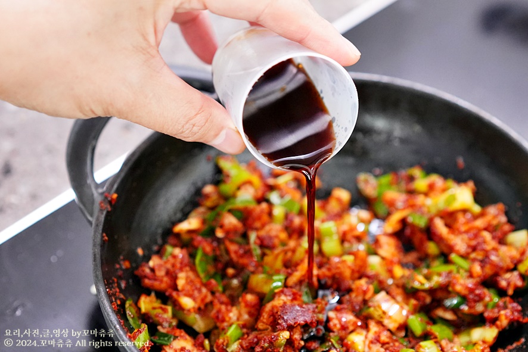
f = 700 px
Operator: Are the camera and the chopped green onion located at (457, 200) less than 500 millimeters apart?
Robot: yes
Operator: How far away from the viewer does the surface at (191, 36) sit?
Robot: 338 millimeters
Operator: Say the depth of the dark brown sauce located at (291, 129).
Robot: 278 millimeters
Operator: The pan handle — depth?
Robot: 291 millimeters
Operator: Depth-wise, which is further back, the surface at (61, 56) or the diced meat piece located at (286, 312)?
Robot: the diced meat piece located at (286, 312)
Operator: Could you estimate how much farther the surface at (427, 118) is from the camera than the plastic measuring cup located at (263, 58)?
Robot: 93 millimeters
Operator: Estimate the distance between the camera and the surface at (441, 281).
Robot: 310 millimeters
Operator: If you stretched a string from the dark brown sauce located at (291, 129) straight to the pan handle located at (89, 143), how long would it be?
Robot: 84 millimeters
